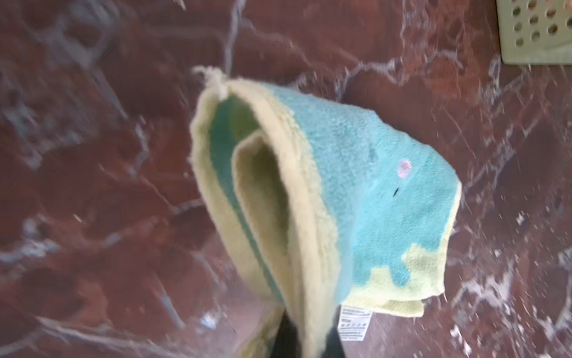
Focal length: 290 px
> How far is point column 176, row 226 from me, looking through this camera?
Roughly 20.3 cm.
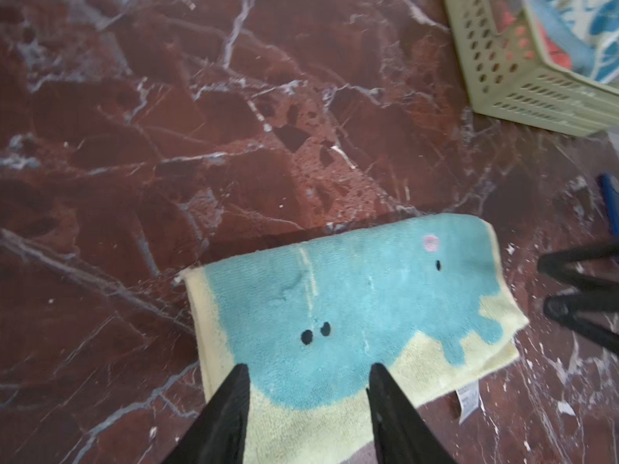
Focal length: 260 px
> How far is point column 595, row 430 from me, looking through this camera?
Roughly 27.9 cm.
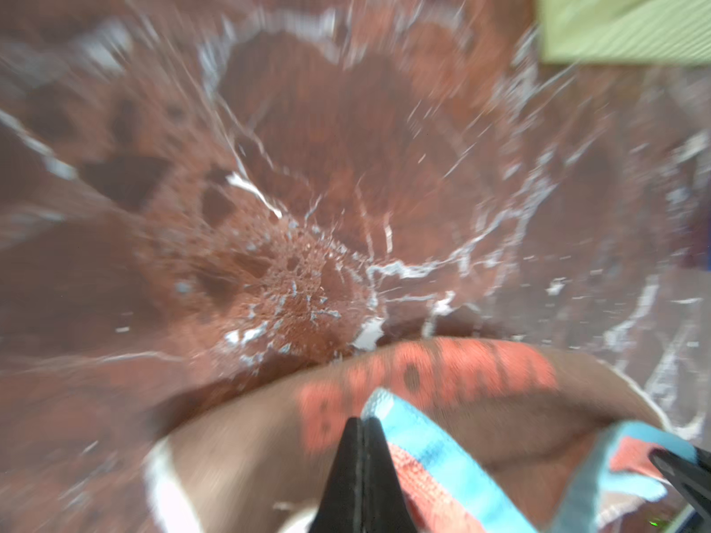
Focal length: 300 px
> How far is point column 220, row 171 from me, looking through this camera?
Roughly 13.7 cm.
